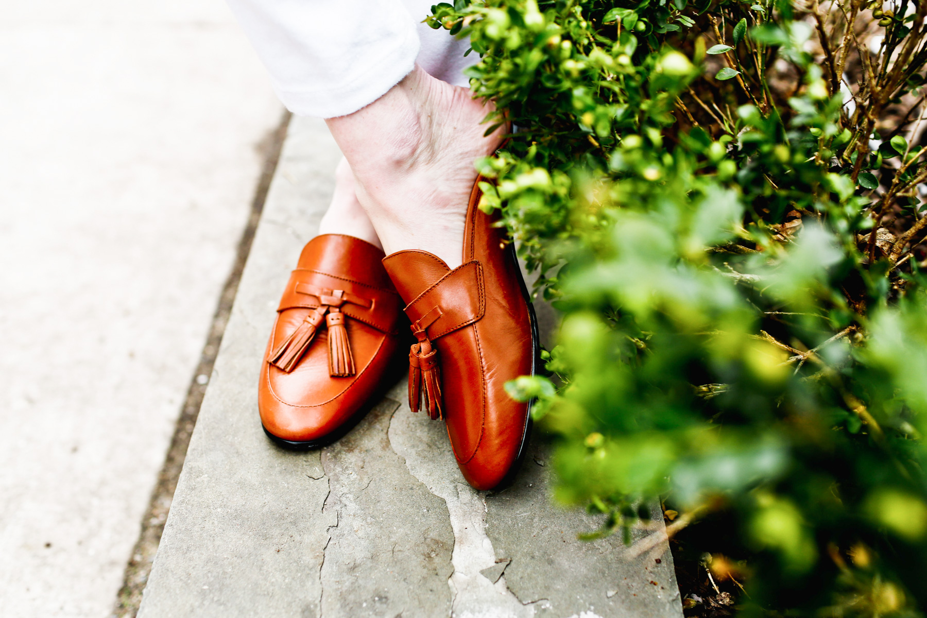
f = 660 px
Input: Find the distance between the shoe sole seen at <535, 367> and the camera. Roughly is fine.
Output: It's about 20 inches away.
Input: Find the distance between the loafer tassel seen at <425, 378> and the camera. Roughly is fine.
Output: It's about 19 inches away.
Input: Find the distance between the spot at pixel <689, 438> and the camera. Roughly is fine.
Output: It's about 10 inches away.
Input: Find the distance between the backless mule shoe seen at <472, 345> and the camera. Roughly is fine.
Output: It's about 19 inches away.
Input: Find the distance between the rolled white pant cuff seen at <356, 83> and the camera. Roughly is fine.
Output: It's about 17 inches away.
